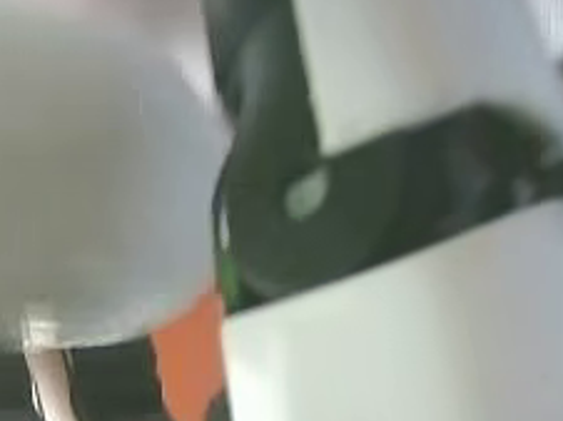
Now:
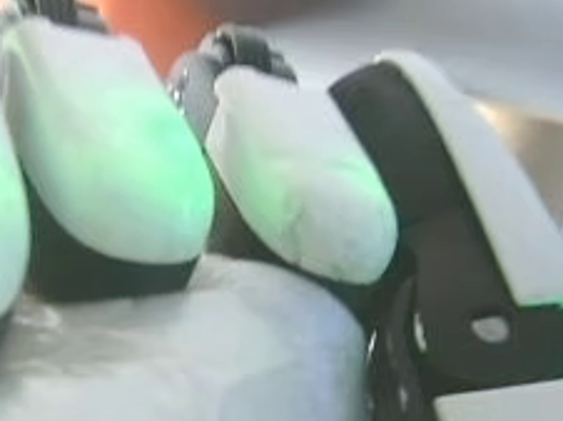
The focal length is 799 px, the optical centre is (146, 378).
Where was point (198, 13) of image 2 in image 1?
hidden
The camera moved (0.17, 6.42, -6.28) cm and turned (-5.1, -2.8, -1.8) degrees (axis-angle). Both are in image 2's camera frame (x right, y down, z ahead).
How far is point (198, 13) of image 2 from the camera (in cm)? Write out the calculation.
Same point in image 1: hidden, so can't triangulate
Depth by eye ≈ 29.3 cm
